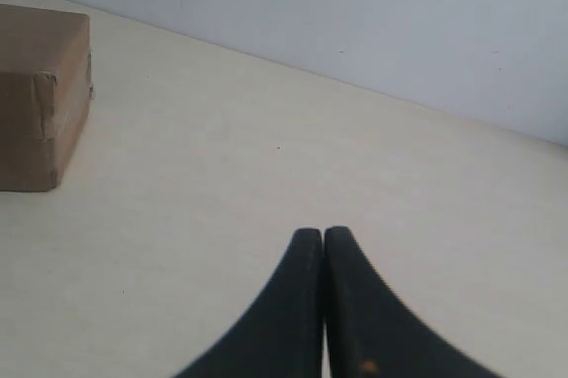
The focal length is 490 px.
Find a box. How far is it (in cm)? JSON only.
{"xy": [41, 99], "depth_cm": 34.5}
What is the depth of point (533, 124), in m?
0.651
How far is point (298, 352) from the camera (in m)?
0.068
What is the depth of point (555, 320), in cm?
39.1
